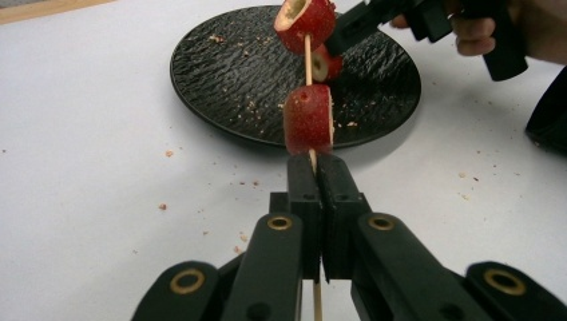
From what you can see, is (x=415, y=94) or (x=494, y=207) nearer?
(x=494, y=207)

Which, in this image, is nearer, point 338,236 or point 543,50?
point 338,236

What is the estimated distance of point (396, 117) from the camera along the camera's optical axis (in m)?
0.21

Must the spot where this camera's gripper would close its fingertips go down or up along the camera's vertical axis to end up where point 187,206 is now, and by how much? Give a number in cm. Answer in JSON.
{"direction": "down", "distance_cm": 2.1}

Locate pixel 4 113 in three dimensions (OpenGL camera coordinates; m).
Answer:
(-0.210, 0.036, -0.217)

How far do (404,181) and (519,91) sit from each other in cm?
18.3

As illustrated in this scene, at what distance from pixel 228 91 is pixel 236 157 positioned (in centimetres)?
5.9

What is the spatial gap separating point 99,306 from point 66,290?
0.02 meters

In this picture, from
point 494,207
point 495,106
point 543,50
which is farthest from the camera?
point 495,106

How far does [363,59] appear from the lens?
0.891 feet

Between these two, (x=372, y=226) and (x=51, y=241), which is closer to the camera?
(x=372, y=226)

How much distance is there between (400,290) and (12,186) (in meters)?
0.23

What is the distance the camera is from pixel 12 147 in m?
0.20

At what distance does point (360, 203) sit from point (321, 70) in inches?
6.94

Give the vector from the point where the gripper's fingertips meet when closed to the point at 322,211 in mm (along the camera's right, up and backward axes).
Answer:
(2, -7, 31)

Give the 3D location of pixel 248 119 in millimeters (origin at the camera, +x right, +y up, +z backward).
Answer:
(-25, 29, -205)

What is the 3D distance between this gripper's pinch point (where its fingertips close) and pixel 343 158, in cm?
10.3

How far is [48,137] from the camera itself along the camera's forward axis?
205 mm

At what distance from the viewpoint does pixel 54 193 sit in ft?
0.58

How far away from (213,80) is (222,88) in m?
0.01

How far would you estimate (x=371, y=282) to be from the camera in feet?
0.22

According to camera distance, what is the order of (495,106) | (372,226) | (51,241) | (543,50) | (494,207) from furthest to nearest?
(495,106) → (543,50) → (494,207) → (51,241) → (372,226)

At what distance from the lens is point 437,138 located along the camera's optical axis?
23.1cm

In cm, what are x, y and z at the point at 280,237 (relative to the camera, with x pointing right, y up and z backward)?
(-0.1, -1.8, -6.6)

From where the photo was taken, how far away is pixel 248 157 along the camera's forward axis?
20.5 centimetres

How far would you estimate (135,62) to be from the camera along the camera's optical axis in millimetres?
268

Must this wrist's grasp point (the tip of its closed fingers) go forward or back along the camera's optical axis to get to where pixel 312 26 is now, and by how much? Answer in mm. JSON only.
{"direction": "forward", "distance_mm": 19}
